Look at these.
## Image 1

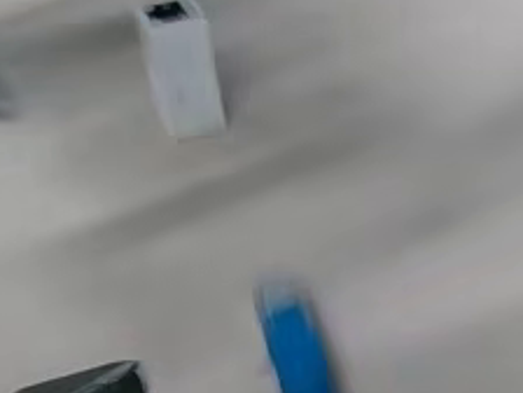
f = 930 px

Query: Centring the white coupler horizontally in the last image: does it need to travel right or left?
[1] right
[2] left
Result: 1
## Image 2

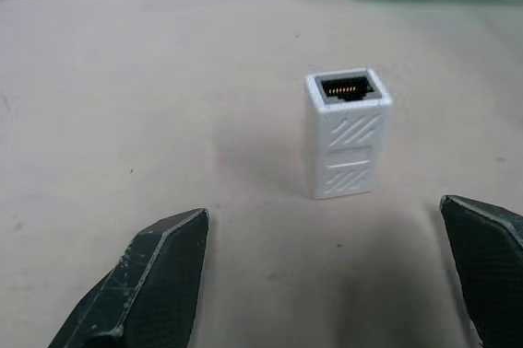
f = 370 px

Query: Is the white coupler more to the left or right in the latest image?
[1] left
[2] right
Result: 2
